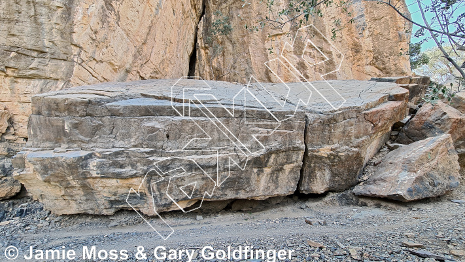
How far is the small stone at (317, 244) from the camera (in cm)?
267.2
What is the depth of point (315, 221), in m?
3.475
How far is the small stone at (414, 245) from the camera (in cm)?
245.7
